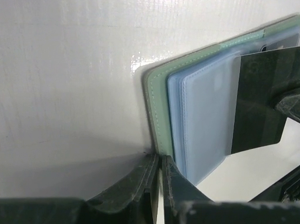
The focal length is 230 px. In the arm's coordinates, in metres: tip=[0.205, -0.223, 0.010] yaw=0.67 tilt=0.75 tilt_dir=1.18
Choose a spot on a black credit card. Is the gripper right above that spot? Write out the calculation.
Black credit card: at (264, 101)
Where the gripper would land: (155, 153)
Offset right in the image ≈ 0.086 m
Offset up in the image ≈ 0.022 m
Image right, in the arm's axes = (cos(yaw), sin(yaw)) = (cos(0.67), sin(0.67)) = (0.784, 0.621)
Image up, in the arm's axes = (-sin(yaw), cos(yaw)) = (-0.621, 0.784)
Move = offset right × image right + offset up × image up = 0.086 × (0.784, 0.621) + 0.022 × (-0.621, 0.784) = (0.054, 0.071) m
Goal = tip + move = (0.205, -0.223) + (0.054, 0.071) = (0.259, -0.152) m
Distance to move = √(0.054² + 0.071²) = 0.089 m
Lined up (within 0.02 m)? 0.089 ≥ 0.02, so no
